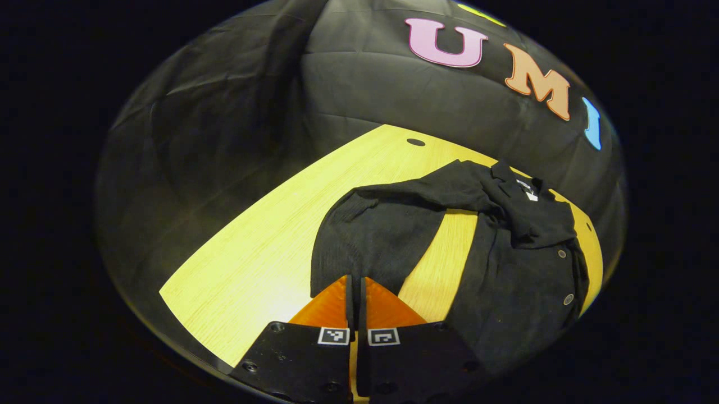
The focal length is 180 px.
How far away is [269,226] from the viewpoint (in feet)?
0.58

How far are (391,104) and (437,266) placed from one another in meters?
0.61

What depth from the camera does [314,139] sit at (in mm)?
707

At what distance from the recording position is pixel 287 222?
0.18 meters

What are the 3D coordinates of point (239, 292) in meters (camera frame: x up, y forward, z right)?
(-0.089, 0.112, -0.105)

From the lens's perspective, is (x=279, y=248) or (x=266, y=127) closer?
(x=279, y=248)

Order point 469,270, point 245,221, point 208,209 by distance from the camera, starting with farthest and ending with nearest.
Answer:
1. point 208,209
2. point 245,221
3. point 469,270

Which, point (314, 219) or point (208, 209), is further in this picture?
point (208, 209)

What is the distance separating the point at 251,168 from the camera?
0.51 metres

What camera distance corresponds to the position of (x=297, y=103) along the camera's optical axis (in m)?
0.58

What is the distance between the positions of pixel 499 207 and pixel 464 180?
3.41 inches

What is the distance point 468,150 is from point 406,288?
517 millimetres

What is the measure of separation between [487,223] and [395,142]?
30.1 centimetres

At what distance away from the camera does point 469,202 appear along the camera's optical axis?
8.86 inches

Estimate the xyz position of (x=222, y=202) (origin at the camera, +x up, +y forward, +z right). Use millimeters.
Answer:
(5, 427, -417)

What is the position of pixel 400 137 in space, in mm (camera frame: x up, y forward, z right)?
(205, 442, 112)

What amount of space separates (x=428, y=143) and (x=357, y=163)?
10.13 inches

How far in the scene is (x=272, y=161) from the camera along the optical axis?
0.58 m

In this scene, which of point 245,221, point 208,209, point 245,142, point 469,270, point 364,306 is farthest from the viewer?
point 245,142

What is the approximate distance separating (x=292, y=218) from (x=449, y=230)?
0.18 metres

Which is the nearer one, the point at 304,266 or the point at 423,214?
the point at 304,266

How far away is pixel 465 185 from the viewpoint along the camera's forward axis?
0.26 metres

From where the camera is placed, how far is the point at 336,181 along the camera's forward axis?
251 millimetres
